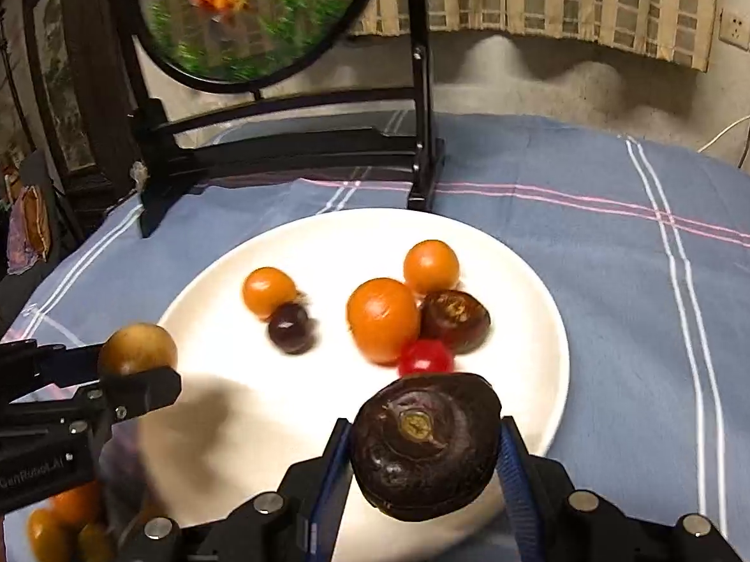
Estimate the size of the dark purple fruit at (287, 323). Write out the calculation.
Physical size: about 3.2 cm
Endpoints: (279, 305), (301, 352)
Size in pixels = sqrt((301 - 279)^2 + (352 - 305)^2) = 52 px
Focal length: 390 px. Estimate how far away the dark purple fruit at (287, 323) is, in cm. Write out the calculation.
Distance from the camera = focal length * physical size / size in pixels = 390 * 3.2 / 52 = 24.0 cm
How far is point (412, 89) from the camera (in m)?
0.30
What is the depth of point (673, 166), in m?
0.36
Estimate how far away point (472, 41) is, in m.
0.74
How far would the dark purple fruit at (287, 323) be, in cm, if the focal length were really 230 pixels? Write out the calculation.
Distance from the camera = focal length * physical size / size in pixels = 230 * 3.2 / 52 = 14.2 cm
